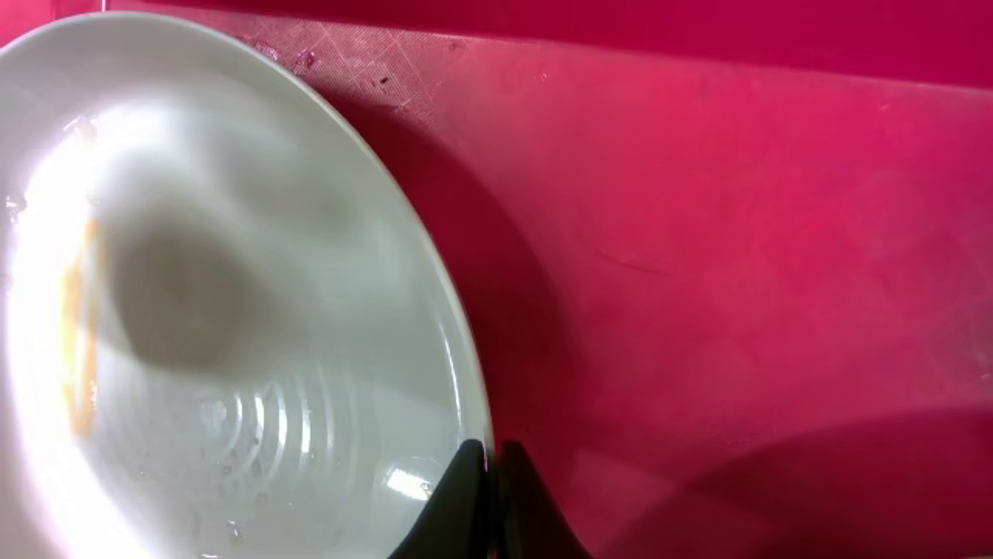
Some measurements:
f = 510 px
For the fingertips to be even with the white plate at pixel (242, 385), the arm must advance 3.4 centimetres.
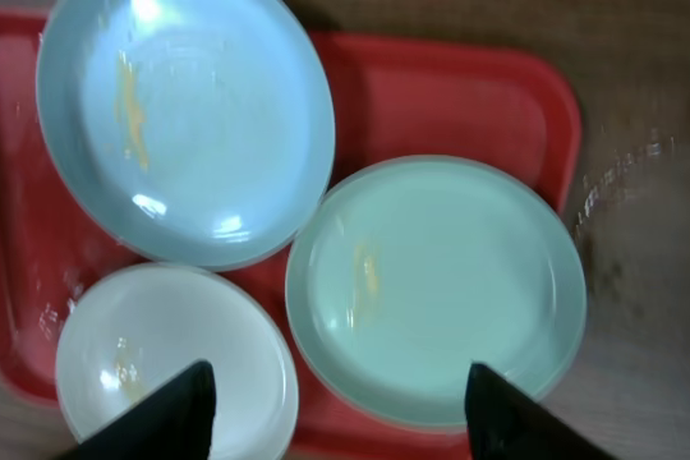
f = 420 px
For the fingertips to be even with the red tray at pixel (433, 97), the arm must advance 19.6 centimetres.
